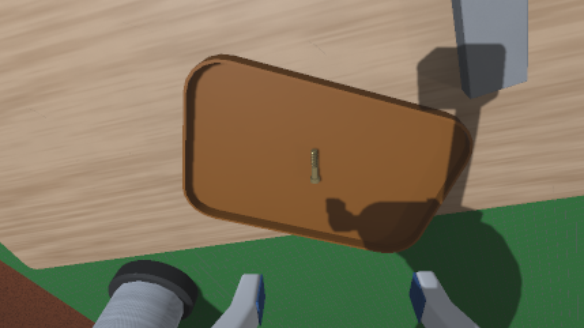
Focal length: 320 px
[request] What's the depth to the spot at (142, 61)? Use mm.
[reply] ~229 millimeters
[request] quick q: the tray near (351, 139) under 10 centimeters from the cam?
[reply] no
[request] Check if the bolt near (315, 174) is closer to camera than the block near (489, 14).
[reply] no
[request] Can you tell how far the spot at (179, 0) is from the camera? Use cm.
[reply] ~20.6 centimeters
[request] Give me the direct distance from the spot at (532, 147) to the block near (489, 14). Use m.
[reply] ~0.115 meters
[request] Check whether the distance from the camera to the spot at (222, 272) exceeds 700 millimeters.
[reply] no
